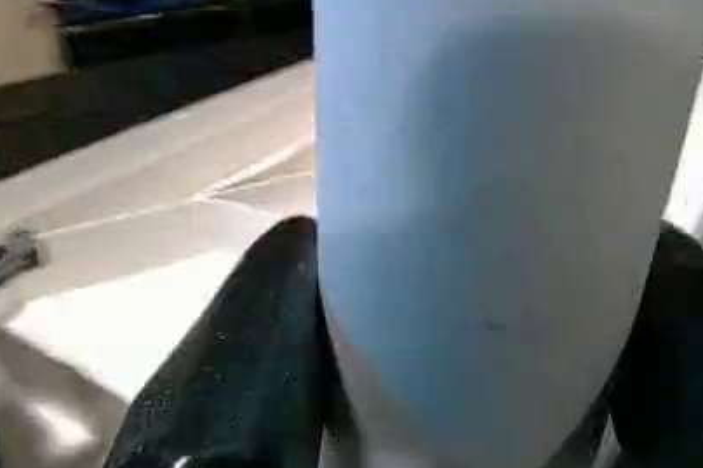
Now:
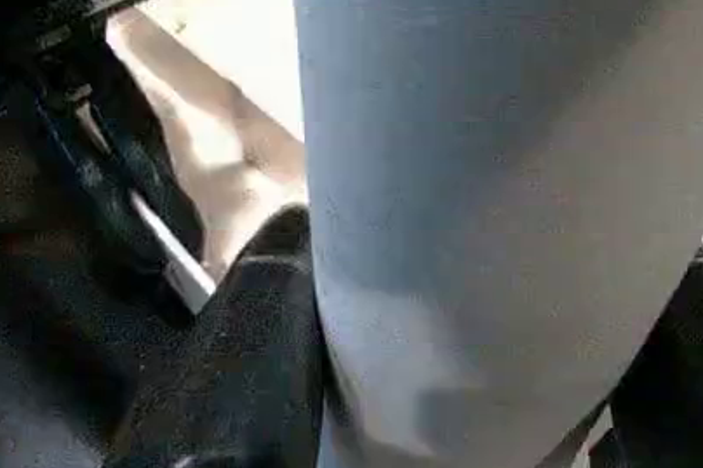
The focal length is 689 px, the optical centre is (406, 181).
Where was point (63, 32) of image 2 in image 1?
out of view
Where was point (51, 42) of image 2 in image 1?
out of view
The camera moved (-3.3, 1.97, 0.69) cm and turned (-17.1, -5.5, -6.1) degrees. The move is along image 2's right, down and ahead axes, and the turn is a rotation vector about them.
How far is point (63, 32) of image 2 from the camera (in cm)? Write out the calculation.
Match in image 1: out of view, so can't triangulate
Estimated depth ≈ 21.6 cm
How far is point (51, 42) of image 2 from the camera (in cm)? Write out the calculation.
Match in image 1: out of view, so can't triangulate
Estimated depth ≈ 21.3 cm
